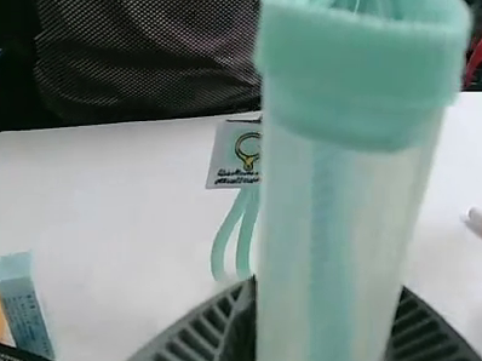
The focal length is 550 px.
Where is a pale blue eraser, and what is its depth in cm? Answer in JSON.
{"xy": [13, 278], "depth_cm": 24.6}
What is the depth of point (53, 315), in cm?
30.8
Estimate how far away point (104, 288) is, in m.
0.323
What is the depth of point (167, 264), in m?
0.337
